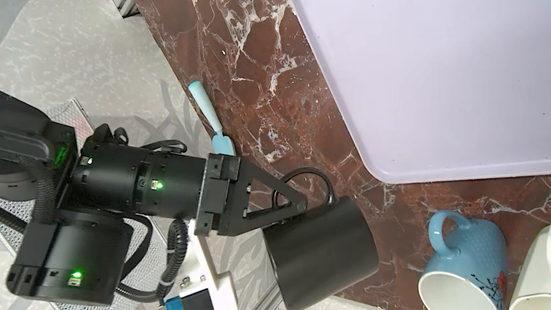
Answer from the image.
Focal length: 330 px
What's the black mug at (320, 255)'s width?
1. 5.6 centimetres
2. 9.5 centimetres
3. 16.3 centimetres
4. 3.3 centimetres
2.
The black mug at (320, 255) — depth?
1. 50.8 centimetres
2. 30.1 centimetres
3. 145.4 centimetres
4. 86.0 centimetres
2.
